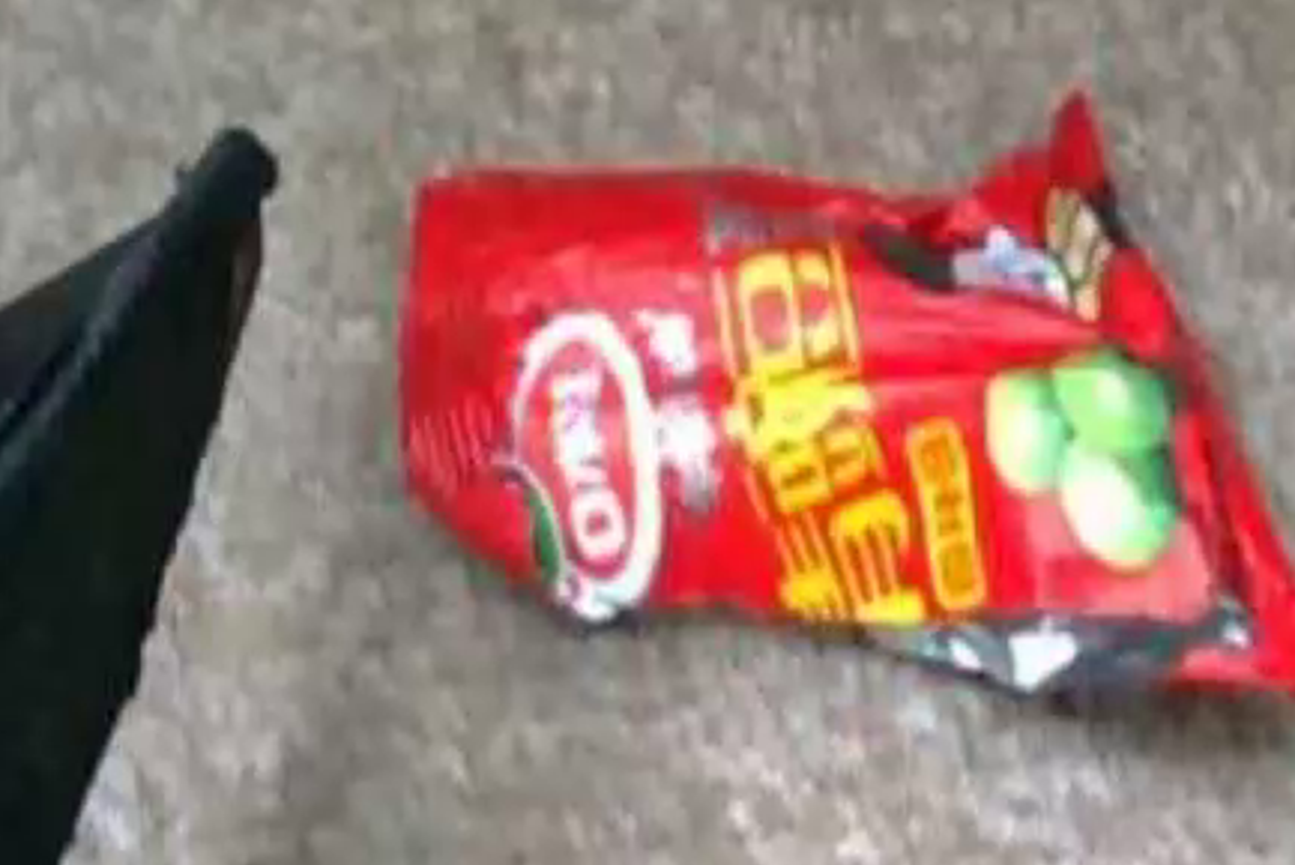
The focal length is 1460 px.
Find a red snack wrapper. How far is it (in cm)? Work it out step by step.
Location: (847, 438)
Edges: (399, 359), (1224, 402)
Span in pixels = √((1224 − 399)² + (402 − 359)²) = 826 px
Real span ≈ 7.5 cm
Distance from the camera = focal length × real span ÷ span in pixels = 1460 × 7.5 ÷ 826 = 13.3 cm
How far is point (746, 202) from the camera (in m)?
0.141
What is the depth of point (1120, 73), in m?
0.163
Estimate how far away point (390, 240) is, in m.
0.159
